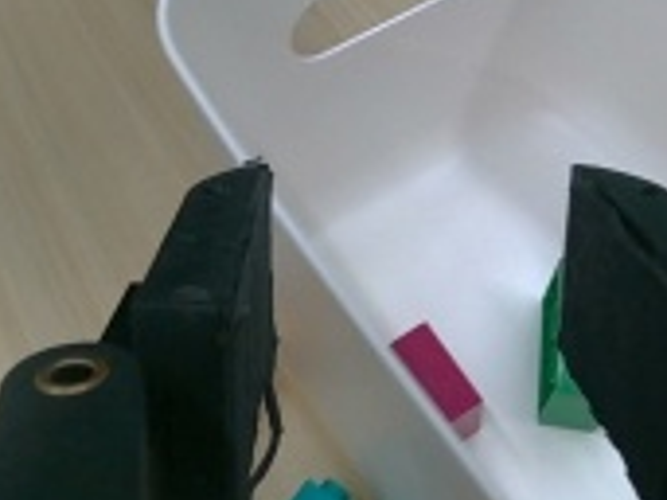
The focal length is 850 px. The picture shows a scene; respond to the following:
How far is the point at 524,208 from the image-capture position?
33.8 centimetres

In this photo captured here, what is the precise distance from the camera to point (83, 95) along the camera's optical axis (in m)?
0.385

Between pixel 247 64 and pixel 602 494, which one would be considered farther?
pixel 602 494

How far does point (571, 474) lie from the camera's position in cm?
28.6

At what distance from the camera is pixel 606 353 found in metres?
0.087

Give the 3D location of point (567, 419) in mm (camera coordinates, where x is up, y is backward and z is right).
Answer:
(-57, -290, 79)

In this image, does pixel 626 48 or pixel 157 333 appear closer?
pixel 157 333

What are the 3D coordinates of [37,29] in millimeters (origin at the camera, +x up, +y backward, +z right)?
(108, -408, -145)

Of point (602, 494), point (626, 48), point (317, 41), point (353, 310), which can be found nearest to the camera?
point (353, 310)

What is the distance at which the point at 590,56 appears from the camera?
32.5 cm

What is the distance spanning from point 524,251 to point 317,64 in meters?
0.114

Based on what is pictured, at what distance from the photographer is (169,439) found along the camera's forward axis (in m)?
0.073

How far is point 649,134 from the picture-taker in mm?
328

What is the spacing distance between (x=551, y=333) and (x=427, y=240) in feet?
0.208

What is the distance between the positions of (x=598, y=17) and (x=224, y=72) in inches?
5.92

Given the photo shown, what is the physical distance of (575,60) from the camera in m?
0.329

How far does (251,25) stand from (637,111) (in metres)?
0.166

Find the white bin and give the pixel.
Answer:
(341,275)
